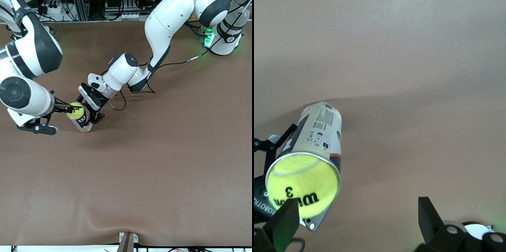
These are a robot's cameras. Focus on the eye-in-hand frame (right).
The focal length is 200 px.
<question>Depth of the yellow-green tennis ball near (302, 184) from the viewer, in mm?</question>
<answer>around 197 millimetres</answer>
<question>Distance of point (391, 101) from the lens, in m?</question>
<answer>around 0.404 metres</answer>
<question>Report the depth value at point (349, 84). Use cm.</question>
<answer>around 37.7 centimetres</answer>
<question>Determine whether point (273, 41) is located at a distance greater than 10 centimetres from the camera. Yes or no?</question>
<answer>yes</answer>
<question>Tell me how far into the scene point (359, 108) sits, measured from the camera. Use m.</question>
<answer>around 0.398 metres</answer>
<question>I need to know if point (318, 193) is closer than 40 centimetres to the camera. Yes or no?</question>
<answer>yes</answer>
